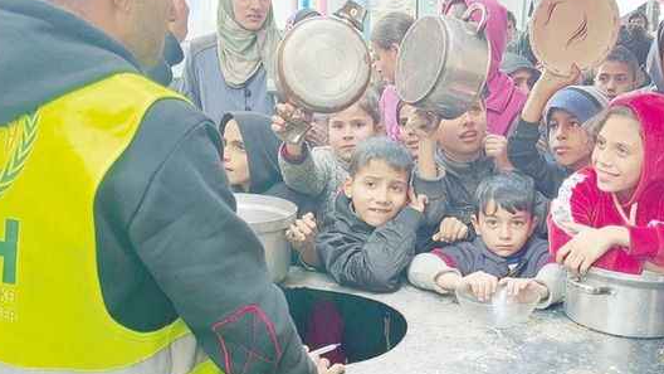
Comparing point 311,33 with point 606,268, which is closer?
point 606,268

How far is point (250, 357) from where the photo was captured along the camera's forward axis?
3.41 ft

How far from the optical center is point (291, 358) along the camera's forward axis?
1.13 meters

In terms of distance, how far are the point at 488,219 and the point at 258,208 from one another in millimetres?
692

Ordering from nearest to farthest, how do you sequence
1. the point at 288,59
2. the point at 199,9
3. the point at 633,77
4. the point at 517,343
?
the point at 517,343, the point at 288,59, the point at 633,77, the point at 199,9

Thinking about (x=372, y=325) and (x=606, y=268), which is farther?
(x=372, y=325)

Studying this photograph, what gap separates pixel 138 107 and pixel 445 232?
1.36 meters

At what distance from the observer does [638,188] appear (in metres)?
1.82

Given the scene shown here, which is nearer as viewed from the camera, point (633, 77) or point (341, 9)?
point (341, 9)

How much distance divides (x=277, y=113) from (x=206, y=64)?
125 centimetres

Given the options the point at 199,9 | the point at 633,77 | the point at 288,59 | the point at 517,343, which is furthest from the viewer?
the point at 199,9

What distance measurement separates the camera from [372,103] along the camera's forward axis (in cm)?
265

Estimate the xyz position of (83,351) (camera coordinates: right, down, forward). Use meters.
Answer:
(-0.34, 0.23, 0.98)

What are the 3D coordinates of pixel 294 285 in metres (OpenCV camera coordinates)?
(-0.11, 0.30, 2.12)

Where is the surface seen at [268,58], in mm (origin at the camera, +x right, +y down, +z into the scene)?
(-283, -575, 3225)

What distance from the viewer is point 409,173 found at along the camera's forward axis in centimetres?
215

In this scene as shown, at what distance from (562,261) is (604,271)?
103mm

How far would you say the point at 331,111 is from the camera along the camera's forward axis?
211cm

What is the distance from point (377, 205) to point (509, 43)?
2.36 m

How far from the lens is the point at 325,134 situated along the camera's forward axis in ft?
10.1

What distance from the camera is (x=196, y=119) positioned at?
39.1 inches

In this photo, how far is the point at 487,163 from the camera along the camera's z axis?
2.47 m

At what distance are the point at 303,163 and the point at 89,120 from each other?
1398 mm
